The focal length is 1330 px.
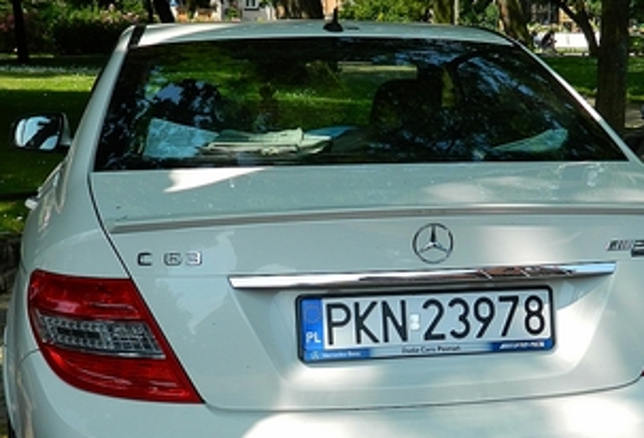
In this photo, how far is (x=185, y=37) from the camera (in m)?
4.78

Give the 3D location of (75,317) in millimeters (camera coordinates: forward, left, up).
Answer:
(3301, 605, -244)

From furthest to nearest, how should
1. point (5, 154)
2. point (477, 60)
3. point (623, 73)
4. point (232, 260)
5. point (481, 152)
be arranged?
point (5, 154) → point (623, 73) → point (477, 60) → point (481, 152) → point (232, 260)

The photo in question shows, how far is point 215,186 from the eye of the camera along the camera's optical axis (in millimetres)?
3564

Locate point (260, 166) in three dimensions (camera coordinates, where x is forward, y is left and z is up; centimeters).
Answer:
(380, 17, 15)

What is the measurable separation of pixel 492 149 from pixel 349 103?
0.61 metres

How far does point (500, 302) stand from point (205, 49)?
1.74 m

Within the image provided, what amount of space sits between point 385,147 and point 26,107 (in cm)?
2091

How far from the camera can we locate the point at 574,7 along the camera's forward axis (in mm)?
38363

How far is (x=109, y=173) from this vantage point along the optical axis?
376 centimetres

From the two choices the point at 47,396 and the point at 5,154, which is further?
the point at 5,154

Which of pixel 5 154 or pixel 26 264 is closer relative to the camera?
pixel 26 264

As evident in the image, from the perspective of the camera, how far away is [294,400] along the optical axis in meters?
3.22

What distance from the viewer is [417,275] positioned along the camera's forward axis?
128 inches

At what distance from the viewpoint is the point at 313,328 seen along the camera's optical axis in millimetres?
3235

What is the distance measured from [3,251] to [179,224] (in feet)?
19.4

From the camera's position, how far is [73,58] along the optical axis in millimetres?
54037

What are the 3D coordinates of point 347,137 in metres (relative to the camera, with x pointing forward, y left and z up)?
(4.12, -0.08, 0.25)

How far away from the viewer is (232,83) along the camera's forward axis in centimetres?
437

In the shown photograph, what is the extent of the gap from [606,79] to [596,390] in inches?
335

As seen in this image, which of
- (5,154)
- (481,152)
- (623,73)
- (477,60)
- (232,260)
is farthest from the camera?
(5,154)

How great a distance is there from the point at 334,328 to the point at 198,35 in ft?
6.10

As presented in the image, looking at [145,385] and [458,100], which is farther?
[458,100]
